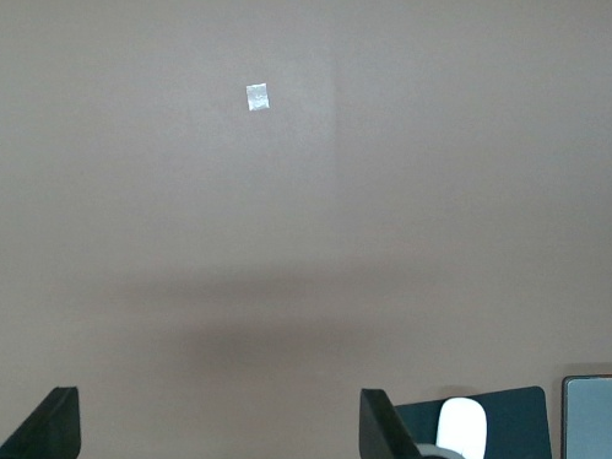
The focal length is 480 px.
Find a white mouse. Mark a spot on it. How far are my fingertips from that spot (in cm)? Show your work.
Where the fingertips would meet: at (220, 399), depth: about 16.4 cm
White mouse: at (462, 416), depth: about 59.0 cm
Forward = object depth - fingertip depth = 59.0 - 16.4 = 42.6 cm
Right of the fingertips: about 27.6 cm
Down from the fingertips: about 18.4 cm
Distance = sqrt(forward^2 + right^2 + down^2) = sqrt(42.6^2 + 27.6^2 + 18.4^2) = 54.0 cm
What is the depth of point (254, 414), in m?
0.617
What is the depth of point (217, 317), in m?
0.603
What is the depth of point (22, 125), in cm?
58.3
